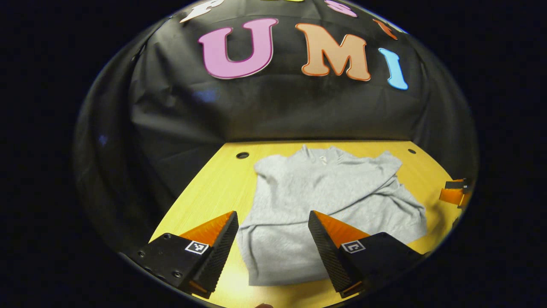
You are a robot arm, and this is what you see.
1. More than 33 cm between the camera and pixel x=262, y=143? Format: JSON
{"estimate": true}
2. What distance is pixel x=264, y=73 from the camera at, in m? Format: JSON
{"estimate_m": 0.434}
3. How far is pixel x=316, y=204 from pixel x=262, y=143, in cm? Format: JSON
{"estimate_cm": 42.7}
